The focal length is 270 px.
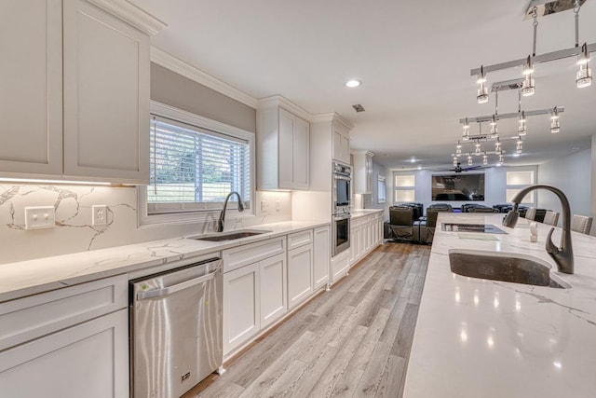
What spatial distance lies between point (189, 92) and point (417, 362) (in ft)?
8.24

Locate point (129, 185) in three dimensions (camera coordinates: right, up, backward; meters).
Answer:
(-1.19, 0.09, -1.89)

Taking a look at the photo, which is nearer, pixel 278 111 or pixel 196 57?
pixel 196 57

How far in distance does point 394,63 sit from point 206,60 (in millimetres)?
1550

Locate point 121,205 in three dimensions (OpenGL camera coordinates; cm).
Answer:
(-122, -4, -185)

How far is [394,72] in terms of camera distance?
2389 mm

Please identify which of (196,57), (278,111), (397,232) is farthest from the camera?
(397,232)

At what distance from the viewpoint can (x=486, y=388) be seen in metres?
0.47

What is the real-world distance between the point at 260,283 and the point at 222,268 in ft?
1.64

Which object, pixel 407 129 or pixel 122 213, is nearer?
pixel 122 213

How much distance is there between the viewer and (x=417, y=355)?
1.90ft

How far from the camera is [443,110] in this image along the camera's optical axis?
3.47 meters

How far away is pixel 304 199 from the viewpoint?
373 cm

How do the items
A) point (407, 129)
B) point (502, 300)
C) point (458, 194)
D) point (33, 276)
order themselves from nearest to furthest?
point (502, 300) < point (33, 276) < point (407, 129) < point (458, 194)

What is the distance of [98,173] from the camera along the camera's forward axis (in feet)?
4.80

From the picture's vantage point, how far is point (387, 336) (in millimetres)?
2395

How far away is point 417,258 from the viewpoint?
5.24 m

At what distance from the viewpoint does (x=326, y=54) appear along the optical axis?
2094 mm

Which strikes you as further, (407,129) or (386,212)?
(386,212)

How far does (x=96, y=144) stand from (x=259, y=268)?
1428 millimetres

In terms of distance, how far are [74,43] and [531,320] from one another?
2.19m

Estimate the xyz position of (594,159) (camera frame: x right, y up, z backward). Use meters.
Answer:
(5.21, 0.69, -4.72)

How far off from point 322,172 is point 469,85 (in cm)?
185
